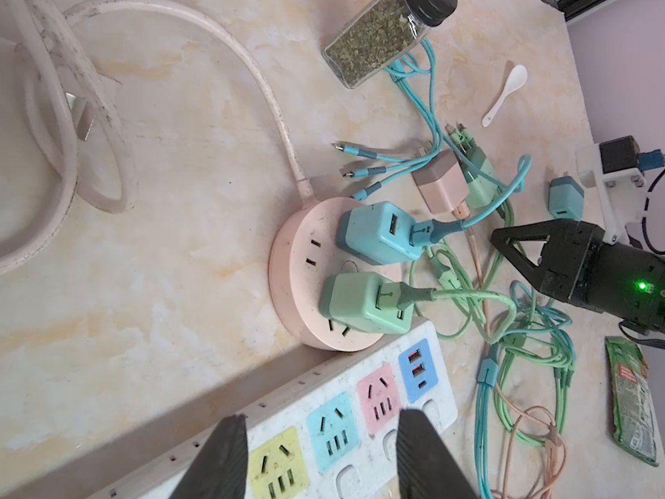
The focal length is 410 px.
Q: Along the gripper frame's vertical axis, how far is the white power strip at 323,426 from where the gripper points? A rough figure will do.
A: down 14 cm
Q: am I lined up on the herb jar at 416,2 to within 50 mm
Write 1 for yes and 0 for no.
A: 0
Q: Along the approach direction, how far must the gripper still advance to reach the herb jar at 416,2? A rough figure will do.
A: 24 cm
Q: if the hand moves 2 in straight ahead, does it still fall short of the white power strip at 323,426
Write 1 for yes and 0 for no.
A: 1
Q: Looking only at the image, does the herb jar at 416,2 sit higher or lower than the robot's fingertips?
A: higher
